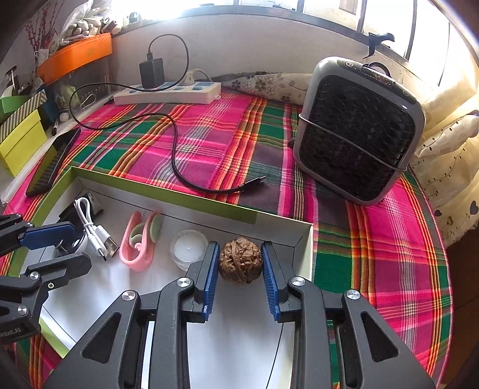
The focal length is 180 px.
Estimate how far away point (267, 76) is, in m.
0.31
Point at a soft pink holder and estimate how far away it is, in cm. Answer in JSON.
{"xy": [139, 245], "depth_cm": 11.5}
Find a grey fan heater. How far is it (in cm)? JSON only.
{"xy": [359, 129], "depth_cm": 12.3}
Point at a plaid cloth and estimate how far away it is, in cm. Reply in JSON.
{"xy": [210, 135], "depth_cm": 23.5}
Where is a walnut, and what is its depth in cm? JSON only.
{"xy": [240, 259], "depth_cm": 10.3}
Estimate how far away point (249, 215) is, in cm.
12.0
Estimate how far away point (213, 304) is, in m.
0.11
